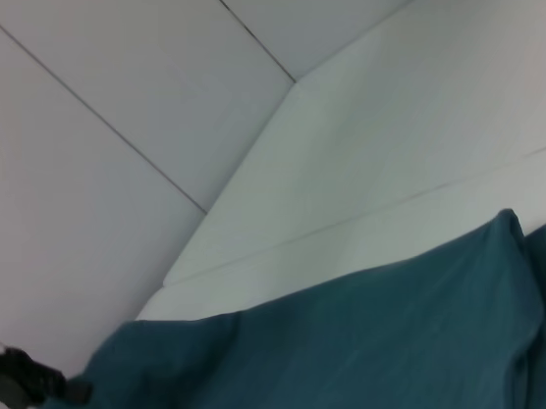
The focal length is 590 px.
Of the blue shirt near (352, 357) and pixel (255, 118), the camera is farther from pixel (255, 118).
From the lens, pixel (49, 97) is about 1028 mm away.
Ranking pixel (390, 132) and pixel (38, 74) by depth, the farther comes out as pixel (38, 74).
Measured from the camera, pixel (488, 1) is 808 mm away.
